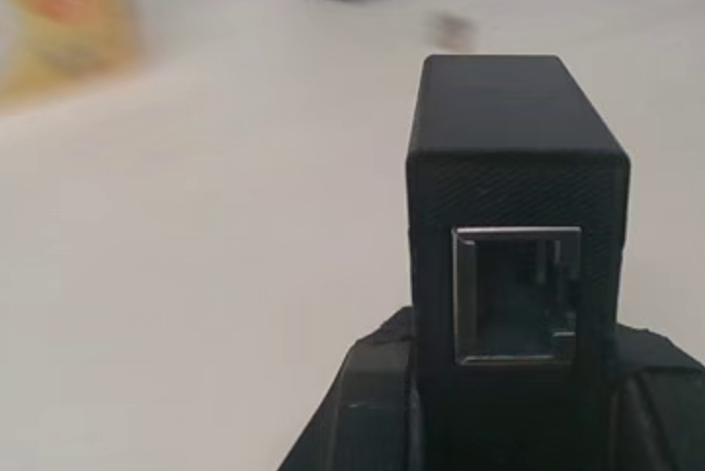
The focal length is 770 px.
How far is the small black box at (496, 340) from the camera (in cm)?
7.3
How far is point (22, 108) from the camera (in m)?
0.295
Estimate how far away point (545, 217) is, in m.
0.072
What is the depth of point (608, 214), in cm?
7.2
